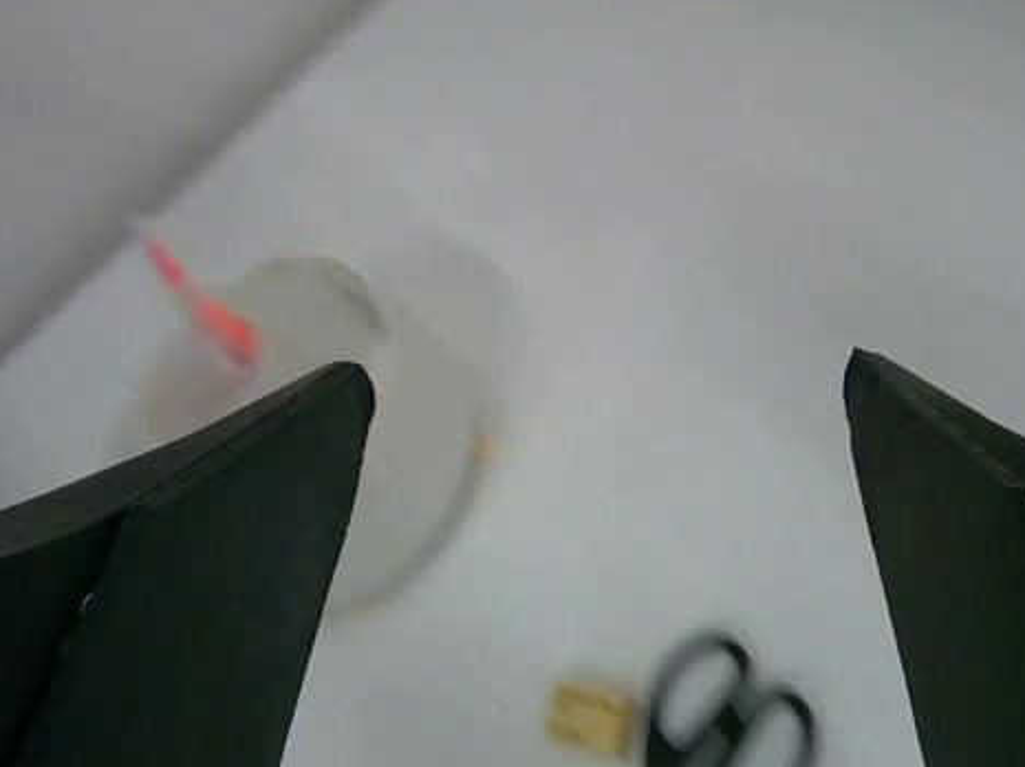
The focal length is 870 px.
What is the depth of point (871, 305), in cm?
39.9
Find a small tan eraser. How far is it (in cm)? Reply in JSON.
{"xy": [591, 719], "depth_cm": 33.6}
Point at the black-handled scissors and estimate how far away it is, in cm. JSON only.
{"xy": [688, 759], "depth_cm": 32.1}
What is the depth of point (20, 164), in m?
0.574
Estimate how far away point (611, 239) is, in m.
0.477
